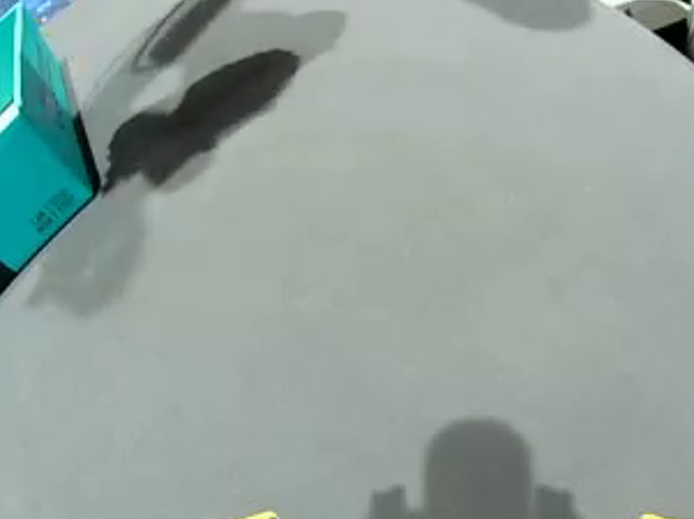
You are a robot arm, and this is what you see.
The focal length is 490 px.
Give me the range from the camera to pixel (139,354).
37.2 cm

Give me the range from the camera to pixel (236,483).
31.1 cm

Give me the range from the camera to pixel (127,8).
67.7 cm

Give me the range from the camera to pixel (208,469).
31.9 cm

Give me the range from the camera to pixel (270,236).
39.7 cm

